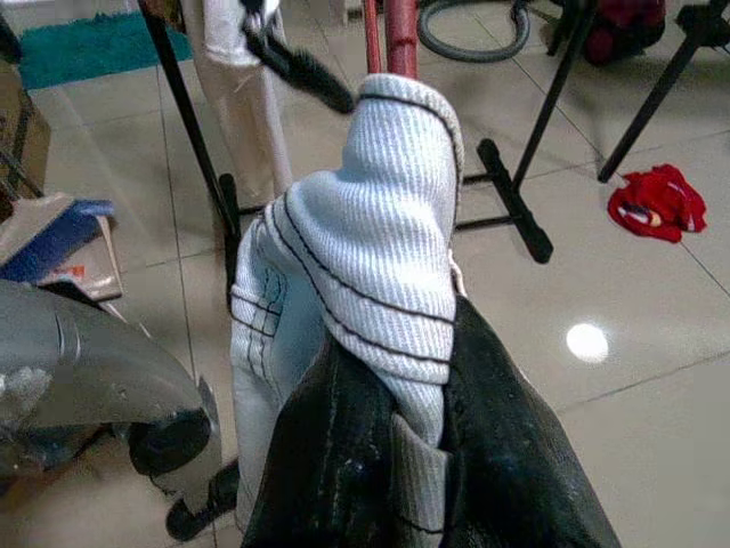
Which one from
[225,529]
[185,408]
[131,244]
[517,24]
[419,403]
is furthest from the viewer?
[517,24]

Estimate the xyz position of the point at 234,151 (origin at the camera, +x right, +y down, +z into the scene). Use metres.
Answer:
(-0.235, -0.216, 0.834)

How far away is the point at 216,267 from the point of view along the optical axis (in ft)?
3.481

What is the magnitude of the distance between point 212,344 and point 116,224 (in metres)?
0.424

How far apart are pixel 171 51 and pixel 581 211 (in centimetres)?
95.4

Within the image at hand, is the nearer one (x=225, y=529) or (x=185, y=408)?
(x=185, y=408)

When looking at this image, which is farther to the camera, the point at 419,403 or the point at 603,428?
the point at 603,428

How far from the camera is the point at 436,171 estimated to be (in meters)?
0.066

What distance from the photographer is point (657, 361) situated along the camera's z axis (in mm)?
908

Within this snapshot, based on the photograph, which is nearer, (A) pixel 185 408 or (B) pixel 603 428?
(A) pixel 185 408

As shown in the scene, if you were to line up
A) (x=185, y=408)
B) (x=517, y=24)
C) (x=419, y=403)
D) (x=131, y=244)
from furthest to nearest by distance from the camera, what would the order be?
(x=517, y=24) > (x=131, y=244) > (x=185, y=408) > (x=419, y=403)

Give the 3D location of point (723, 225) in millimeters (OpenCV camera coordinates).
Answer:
(858, -108, 1095)

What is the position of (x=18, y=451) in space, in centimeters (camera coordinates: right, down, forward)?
(-55.1, 28.8, 73.6)

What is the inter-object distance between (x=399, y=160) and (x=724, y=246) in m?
1.299

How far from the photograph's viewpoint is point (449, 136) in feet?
0.227

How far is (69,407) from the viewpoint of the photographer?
1.164 ft

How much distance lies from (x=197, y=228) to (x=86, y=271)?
25.6 cm

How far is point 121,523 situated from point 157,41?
31.80 inches

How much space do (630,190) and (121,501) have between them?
1264 millimetres

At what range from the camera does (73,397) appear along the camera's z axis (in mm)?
356

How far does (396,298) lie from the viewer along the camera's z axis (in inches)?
2.49

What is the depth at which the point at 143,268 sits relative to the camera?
1.038m

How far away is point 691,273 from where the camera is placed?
101.9 centimetres
